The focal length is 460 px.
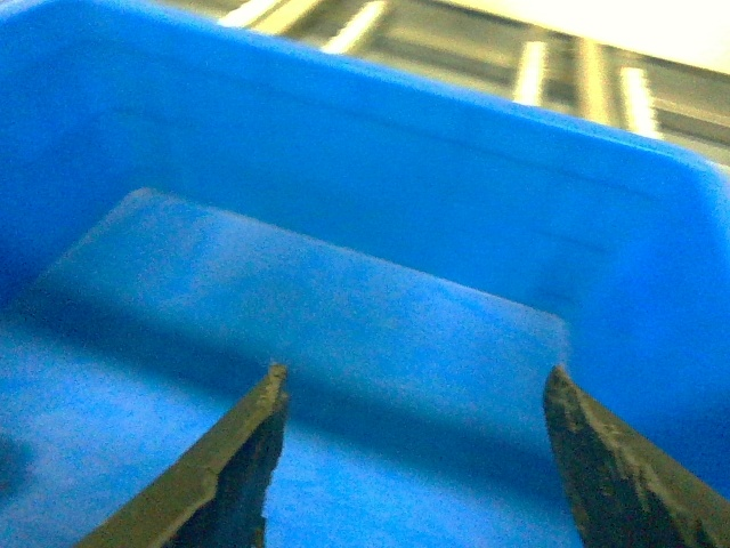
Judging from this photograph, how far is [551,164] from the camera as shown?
0.277 metres

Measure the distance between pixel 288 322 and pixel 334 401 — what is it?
0.226 feet

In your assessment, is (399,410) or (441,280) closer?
(399,410)

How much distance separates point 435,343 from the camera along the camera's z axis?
338 millimetres

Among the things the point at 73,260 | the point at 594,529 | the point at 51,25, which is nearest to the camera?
the point at 594,529

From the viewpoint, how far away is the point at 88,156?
13.57 inches

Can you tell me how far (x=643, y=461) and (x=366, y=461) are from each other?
0.231 meters

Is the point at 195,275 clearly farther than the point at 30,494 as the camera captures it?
Yes

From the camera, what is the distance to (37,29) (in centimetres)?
27.5

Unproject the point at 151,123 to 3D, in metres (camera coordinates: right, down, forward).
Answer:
(-0.161, -0.119, 0.328)

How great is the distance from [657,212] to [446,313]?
0.509ft

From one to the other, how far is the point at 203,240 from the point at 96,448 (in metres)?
0.167

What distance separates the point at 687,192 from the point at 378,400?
223 millimetres

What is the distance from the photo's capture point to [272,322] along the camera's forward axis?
331 millimetres

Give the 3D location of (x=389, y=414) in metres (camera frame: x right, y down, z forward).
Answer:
(0.011, 0.085, 0.302)

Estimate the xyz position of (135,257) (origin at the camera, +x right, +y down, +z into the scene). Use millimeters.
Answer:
(-181, -22, 345)

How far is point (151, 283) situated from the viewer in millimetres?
334

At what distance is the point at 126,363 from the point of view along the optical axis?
296 mm

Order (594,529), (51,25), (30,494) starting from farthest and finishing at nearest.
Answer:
(51,25) → (30,494) → (594,529)

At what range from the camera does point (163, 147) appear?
34.3 centimetres

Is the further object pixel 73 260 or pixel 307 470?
pixel 73 260

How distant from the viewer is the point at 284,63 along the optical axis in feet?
0.892

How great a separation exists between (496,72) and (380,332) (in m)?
0.597
